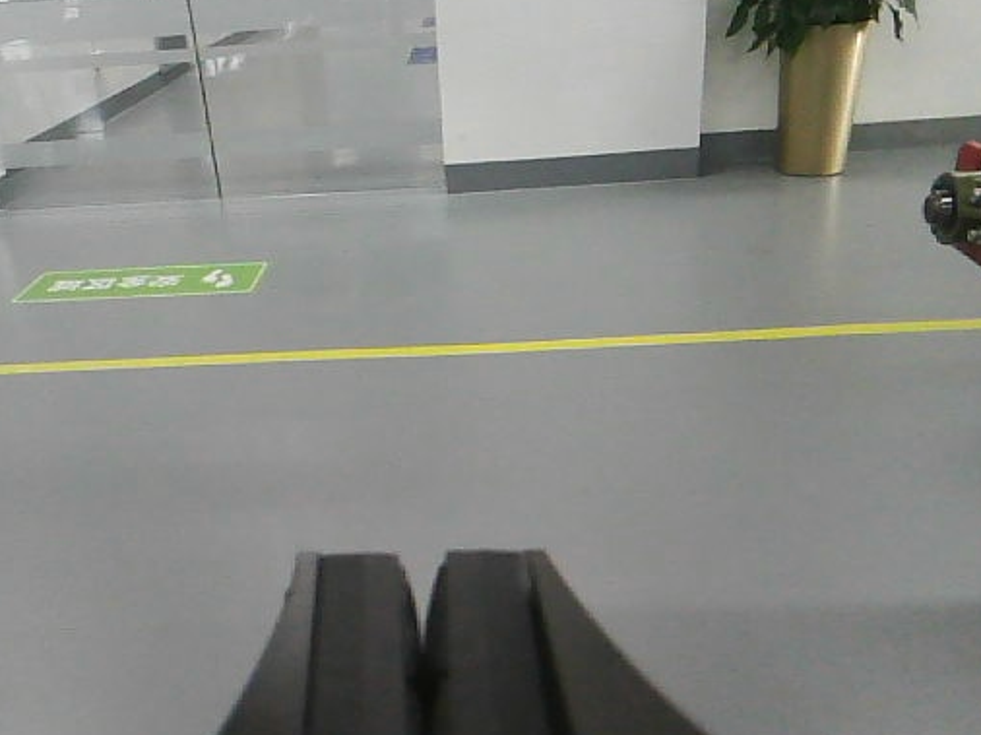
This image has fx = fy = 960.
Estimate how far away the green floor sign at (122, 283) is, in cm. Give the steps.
Physical size ≈ 72.4 cm
Endpoints: (27, 288), (259, 276)
Size in pixels = √((259 − 27)² + (288 − 276)²) = 232 px
Depth = focal length × physical size / size in pixels = 960 × 72.4 / 232 = 299.6 cm
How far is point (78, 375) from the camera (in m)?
2.361
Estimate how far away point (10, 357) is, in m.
2.495
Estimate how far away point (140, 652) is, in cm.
143.7
